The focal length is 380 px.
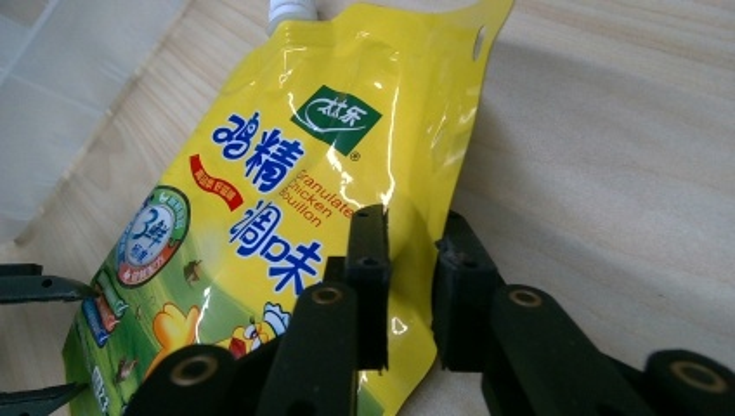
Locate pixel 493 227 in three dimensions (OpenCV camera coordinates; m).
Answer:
(0.037, 0.006, 0.111)

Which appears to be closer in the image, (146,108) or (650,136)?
(650,136)

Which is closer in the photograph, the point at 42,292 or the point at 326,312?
the point at 326,312

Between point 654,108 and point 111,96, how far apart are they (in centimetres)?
25.7

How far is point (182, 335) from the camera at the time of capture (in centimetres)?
12.2

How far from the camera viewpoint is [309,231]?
0.12m

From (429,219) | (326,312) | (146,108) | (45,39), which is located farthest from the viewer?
(146,108)

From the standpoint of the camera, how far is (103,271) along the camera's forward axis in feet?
0.52

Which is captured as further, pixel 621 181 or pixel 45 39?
pixel 45 39

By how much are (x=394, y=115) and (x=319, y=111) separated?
0.03 meters

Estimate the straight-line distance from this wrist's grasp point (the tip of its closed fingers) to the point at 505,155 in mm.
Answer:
41

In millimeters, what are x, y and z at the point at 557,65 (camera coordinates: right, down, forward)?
(59, -44, 115)

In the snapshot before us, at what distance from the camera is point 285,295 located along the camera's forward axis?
0.370ft

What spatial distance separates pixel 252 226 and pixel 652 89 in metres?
0.13

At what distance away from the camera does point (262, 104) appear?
146mm

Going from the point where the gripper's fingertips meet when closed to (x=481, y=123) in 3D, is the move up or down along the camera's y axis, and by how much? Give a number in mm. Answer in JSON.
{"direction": "up", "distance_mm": 34}

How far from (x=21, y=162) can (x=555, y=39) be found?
26.1cm

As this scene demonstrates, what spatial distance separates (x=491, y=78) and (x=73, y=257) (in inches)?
9.06

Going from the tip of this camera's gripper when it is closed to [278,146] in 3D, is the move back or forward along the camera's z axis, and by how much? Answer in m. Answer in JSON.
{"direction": "forward", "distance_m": 0.023}

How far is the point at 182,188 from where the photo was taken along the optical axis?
15.1 cm

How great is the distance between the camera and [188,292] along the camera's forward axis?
0.13m

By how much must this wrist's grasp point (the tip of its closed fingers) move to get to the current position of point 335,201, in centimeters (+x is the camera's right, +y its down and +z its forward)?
(-1.9, -0.9, 0.7)

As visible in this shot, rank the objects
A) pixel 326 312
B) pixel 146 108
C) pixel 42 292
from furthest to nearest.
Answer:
pixel 146 108 → pixel 42 292 → pixel 326 312

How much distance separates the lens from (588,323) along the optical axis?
0.309 ft

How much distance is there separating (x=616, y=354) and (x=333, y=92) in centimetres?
11.4

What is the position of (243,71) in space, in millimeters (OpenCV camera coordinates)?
(-52, -58, 159)

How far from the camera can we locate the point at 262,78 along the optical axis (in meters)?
0.15
